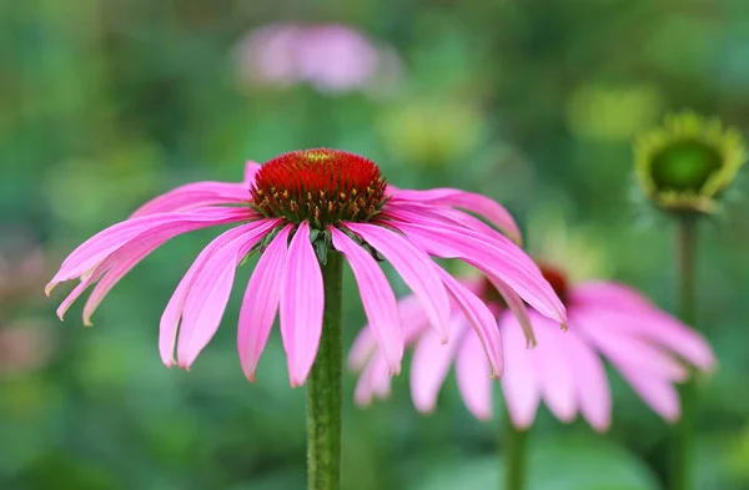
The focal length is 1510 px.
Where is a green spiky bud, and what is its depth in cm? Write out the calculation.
Position in the image: (688, 163)
Endpoints: (639, 183), (742, 141)
Apparent span = √((742 - 639)² + (183 - 141)²) = 111 px
Physical span ≈ 2.9 cm
Depth = focal length · physical span / apparent span = 1510 · 2.9 / 111 = 39.5 cm
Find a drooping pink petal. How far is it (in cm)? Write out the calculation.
Position in the image: (140, 231)
Endpoints: (48, 286), (245, 208)
Apparent span = √((245 - 48)² + (286 - 208)²) = 212 px
Physical span ≈ 4.1 cm
Depth = focal length · physical span / apparent span = 1510 · 4.1 / 212 = 29.2 cm
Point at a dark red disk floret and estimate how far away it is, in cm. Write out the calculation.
Position in the image: (320, 187)
Endpoints: (252, 186), (385, 187)
Apparent span = √((385 - 252)² + (187 - 186)²) = 133 px
Physical span ≈ 2.8 cm
Depth = focal length · physical span / apparent span = 1510 · 2.8 / 133 = 31.8 cm
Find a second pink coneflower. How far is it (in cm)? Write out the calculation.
Position in the image: (552, 357)
Endpoints: (352, 364), (709, 349)
Apparent span = √((709 - 352)² + (364 - 349)²) = 357 px
Physical span ≈ 9.0 cm
Depth = focal length · physical span / apparent span = 1510 · 9.0 / 357 = 38.1 cm
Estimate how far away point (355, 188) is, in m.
0.31
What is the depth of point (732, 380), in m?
0.57
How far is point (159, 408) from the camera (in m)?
0.55
